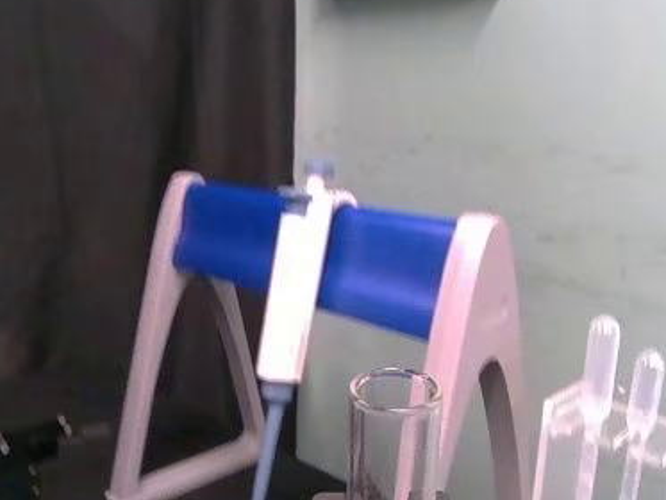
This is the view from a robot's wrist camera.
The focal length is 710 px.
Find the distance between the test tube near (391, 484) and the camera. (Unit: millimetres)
130 mm.
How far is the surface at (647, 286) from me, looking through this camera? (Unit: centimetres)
72.2 cm.
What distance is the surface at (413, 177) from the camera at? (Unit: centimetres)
89.0 cm.
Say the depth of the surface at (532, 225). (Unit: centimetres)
79.4 cm.
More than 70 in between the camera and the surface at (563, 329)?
No.
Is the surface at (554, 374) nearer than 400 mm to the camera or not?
No.
